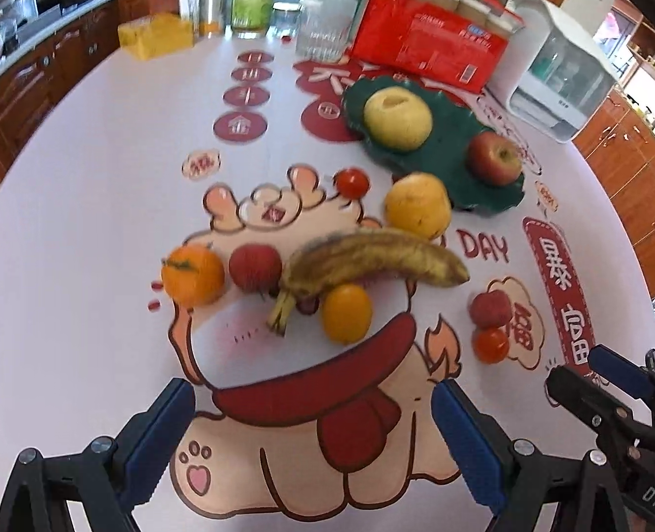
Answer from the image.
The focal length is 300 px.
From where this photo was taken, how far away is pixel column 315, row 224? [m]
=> Approximately 0.236 m.
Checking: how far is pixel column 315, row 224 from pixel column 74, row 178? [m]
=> Approximately 0.248 m.
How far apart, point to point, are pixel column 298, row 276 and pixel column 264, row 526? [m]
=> Approximately 0.158 m.
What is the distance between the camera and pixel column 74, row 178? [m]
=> Approximately 0.213 m.
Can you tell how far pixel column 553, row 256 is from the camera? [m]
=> Approximately 0.305 m.
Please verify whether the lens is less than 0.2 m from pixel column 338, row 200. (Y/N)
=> N.
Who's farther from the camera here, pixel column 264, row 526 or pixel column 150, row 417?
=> Pixel column 264, row 526.
